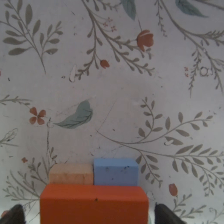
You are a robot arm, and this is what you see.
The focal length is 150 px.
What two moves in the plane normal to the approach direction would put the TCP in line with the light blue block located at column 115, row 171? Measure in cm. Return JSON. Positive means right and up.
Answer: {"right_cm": 1.6, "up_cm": 2.3}
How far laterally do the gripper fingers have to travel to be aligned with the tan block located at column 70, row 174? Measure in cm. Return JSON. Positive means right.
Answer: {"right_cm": -1.2}
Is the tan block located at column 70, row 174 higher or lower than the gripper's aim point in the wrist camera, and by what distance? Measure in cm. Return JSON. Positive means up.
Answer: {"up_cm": 2.1}
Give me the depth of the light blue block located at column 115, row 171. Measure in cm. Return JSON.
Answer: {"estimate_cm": 9.4}
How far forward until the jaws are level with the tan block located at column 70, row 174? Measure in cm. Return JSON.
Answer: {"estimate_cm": 1.1}
